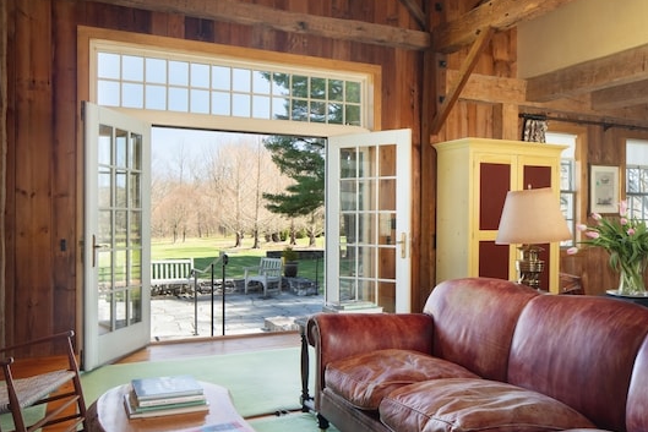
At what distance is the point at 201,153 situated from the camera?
11.5 meters

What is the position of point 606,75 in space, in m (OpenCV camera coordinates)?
(2.76, -1.37, 5.32)

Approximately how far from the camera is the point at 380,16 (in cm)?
561

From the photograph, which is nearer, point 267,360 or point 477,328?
point 477,328

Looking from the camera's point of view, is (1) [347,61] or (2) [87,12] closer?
(2) [87,12]

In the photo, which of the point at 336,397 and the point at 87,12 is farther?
the point at 87,12

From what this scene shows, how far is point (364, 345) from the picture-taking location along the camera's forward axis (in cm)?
272

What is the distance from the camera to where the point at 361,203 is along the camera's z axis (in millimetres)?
5449

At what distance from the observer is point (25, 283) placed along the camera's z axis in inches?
168

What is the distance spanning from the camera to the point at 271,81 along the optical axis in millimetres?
5286

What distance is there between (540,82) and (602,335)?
4.74 meters

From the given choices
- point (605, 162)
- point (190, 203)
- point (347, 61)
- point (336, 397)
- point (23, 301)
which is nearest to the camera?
point (336, 397)

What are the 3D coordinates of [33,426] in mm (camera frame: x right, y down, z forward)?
(-1230, 893, 2283)

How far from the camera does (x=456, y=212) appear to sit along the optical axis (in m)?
5.42

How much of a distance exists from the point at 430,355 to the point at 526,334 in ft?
2.26

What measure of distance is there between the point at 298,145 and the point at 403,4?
586 cm

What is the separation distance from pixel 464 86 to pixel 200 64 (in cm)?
264

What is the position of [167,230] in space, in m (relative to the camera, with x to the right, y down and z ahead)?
(-3.39, 0.32, 11.73)

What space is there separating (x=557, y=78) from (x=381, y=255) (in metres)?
2.71

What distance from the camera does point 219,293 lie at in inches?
424

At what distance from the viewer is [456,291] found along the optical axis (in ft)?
9.46

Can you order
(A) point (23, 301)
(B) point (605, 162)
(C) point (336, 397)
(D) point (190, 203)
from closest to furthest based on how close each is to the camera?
(C) point (336, 397) → (A) point (23, 301) → (B) point (605, 162) → (D) point (190, 203)

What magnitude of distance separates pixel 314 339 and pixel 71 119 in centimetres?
295
